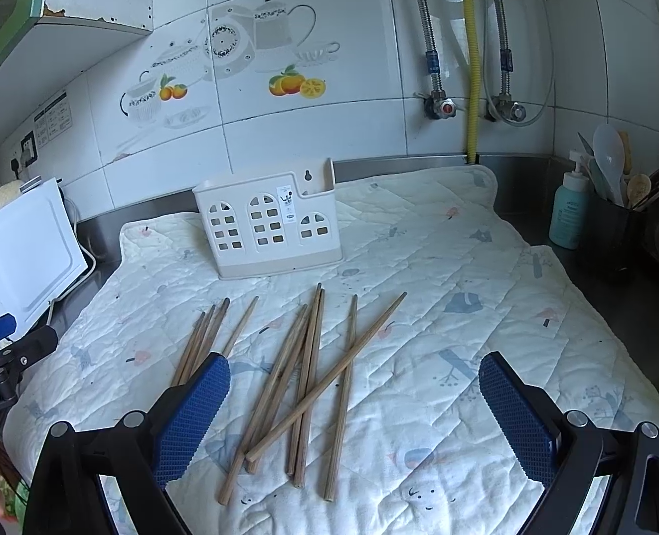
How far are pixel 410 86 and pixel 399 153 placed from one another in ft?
0.423

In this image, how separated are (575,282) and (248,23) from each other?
677mm

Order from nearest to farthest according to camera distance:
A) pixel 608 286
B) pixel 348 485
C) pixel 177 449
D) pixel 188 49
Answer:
pixel 177 449, pixel 348 485, pixel 608 286, pixel 188 49

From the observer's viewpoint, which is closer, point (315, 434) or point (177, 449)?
point (177, 449)

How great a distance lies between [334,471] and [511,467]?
12.8 centimetres

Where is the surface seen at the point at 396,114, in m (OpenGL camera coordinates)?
(0.115, 0.276, -0.493)

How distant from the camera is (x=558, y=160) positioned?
0.462 m

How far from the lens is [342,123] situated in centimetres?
50.7

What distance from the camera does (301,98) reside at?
0.486 metres

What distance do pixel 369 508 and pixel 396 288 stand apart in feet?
0.855

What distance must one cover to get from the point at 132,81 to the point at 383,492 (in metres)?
0.756

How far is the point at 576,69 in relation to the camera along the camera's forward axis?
1.082 feet

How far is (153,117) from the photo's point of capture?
49.6 cm

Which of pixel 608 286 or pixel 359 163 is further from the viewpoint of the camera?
pixel 359 163

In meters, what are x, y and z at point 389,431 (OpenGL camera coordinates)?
(0.044, -0.126, -0.209)

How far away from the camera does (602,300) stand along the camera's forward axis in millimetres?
276

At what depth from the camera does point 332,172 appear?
0.417 metres

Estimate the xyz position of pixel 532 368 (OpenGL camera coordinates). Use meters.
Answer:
(0.183, -0.093, -0.224)

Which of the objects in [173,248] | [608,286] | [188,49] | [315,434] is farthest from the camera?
[173,248]

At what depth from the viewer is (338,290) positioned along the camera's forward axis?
1.261 ft

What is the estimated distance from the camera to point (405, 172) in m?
0.517

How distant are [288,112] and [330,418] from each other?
19.29 inches

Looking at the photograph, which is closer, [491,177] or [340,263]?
[340,263]
